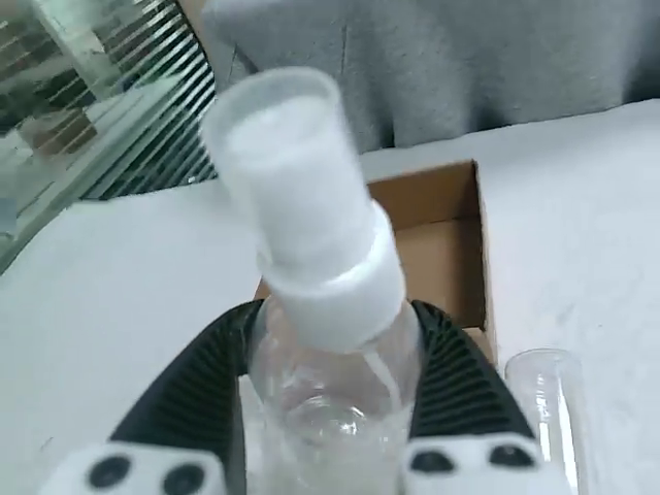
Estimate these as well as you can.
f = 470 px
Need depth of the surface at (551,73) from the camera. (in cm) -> 38.4cm
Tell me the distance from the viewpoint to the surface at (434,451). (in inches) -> 3.0in
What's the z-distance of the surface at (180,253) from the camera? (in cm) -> 51.2cm
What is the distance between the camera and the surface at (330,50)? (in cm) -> 42.7cm
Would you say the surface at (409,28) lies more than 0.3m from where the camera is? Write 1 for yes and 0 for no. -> 1
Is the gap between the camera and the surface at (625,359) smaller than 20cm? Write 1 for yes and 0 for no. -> 0
